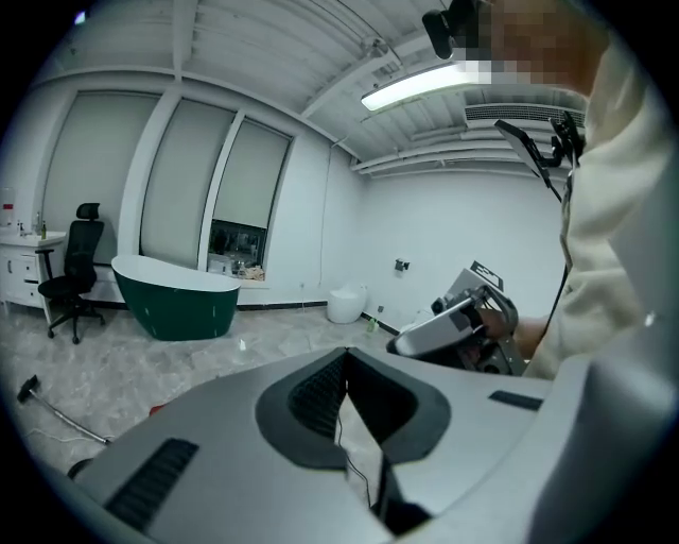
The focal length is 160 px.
1. Would the spot at <385, 238> be farther from the viewpoint than the spot at <457, 214>?
yes
2. Work out how far the spot at <271, 236> is from the camera's viewpoint. [meters]
2.03
3. Find the distance between the spot at <382, 273> and the spot at <475, 187>. [meters]
1.79
4. What's the depth to the spot at <475, 187> (meters)?
1.57
5. Is the spot at <382, 273> farther from the camera than the spot at <214, 364>, or is it the other way around?
spot at <382, 273>
6. How far are the spot at <457, 214> and the spot at <238, 353> from each other (meters)?
2.87
7. what is distance of the spot at <238, 353> to the camera
[meters]
1.21
8. Say how far the spot at <271, 236> is from the spot at <214, 364>. [meters]
1.61
